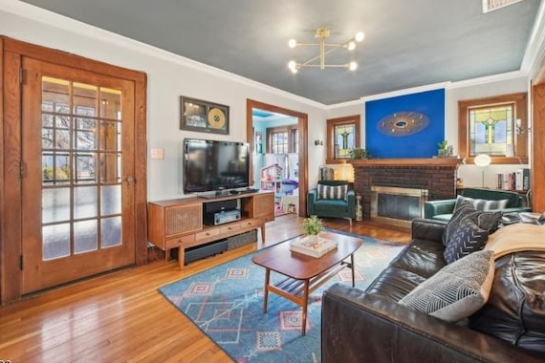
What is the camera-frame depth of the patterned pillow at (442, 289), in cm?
96.2
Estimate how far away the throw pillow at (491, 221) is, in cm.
184.4
